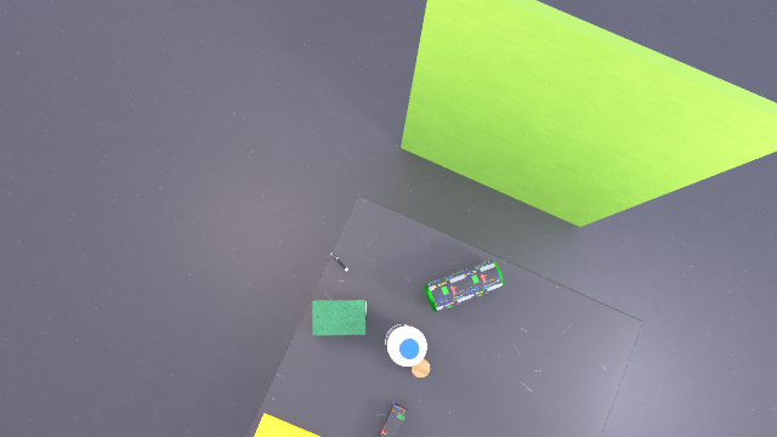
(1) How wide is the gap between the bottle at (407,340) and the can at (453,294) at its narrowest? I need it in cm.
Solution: 5
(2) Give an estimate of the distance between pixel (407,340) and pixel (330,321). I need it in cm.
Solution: 20
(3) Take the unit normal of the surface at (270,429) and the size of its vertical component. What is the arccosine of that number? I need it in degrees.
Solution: 0
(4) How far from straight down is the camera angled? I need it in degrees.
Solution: 9
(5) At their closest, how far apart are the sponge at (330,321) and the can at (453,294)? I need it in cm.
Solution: 11
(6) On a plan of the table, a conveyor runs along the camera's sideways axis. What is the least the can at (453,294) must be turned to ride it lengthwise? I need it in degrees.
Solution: 20
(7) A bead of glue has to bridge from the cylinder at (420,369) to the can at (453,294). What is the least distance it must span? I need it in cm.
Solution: 8
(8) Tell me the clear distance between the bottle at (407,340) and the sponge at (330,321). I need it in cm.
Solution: 4
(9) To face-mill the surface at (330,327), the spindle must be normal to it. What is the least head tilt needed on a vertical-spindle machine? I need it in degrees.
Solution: 0
